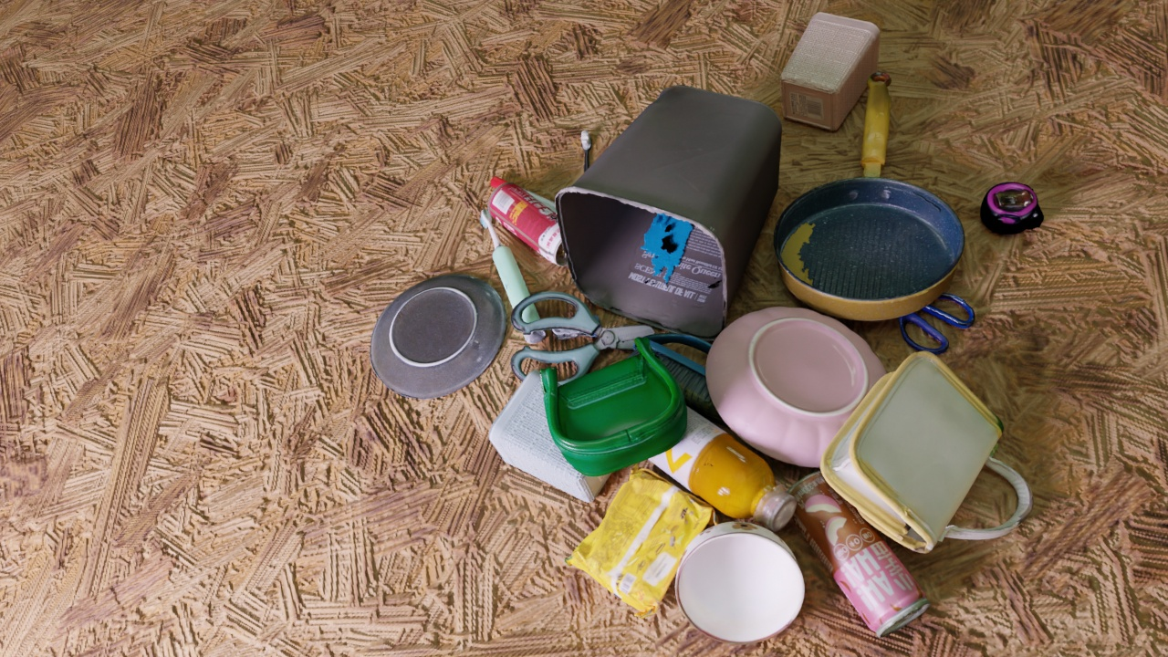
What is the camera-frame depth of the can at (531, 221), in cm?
106.0
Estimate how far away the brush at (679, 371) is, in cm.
90.1
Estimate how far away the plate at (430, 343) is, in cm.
102.8
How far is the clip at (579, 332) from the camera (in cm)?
98.6
